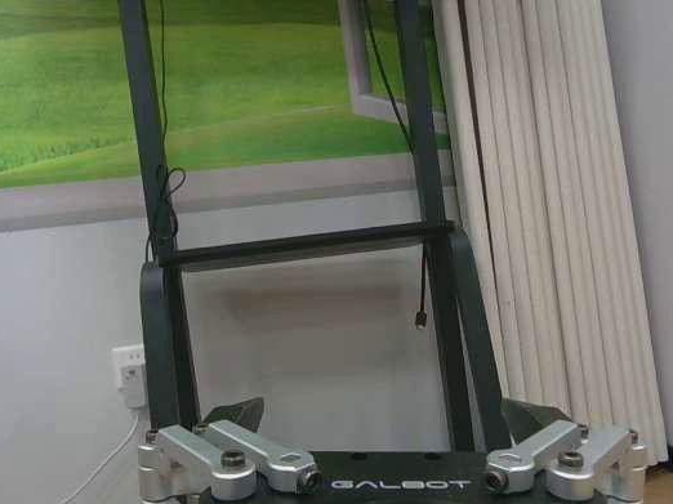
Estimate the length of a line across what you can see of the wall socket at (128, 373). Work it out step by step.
True span ≈ 12.0 cm
Edges: (128, 346), (128, 406)
Span in pixels = 406 - 346 = 60 px
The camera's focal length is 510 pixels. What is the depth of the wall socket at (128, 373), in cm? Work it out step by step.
Depth = focal length * true span / span in pixels = 510 * 12.0 / 60 = 102.0 cm
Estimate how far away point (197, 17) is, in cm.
103.9
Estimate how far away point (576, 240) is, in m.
1.05
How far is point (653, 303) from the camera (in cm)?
109.1
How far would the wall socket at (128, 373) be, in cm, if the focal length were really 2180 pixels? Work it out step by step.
Depth = focal length * true span / span in pixels = 2180 * 12.0 / 60 = 436.0 cm
